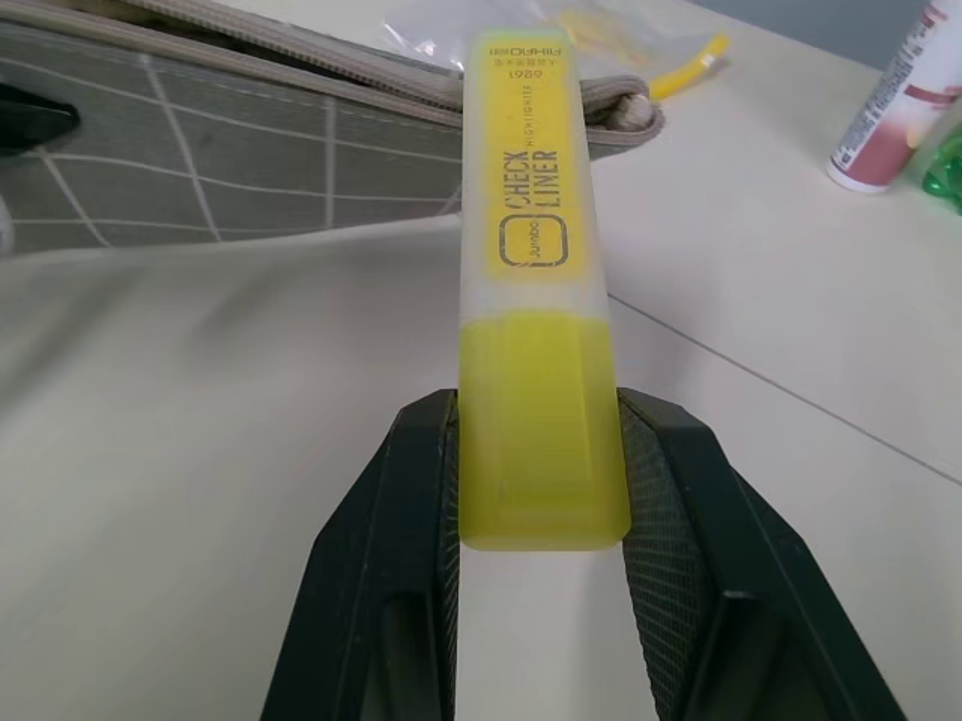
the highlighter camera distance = 10cm
